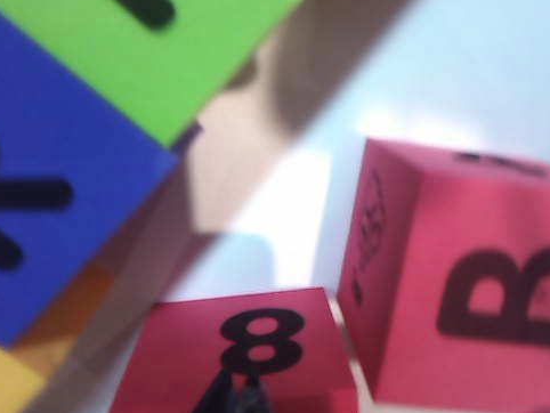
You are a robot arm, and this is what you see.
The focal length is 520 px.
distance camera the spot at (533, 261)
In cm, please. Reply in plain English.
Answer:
The depth is 9.9 cm.
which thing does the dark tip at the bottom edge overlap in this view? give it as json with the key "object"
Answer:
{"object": "red-pink block with an 8 on it"}
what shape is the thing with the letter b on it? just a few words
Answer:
a cube-like block
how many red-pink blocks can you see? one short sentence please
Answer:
there are two red-pink blocks.
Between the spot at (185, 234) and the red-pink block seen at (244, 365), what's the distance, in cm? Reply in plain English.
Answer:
Looks like 4.6 cm.
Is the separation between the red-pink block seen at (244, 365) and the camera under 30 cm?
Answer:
yes
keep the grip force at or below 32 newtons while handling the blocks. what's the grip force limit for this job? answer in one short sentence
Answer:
the grip force limit is 32 newtons.
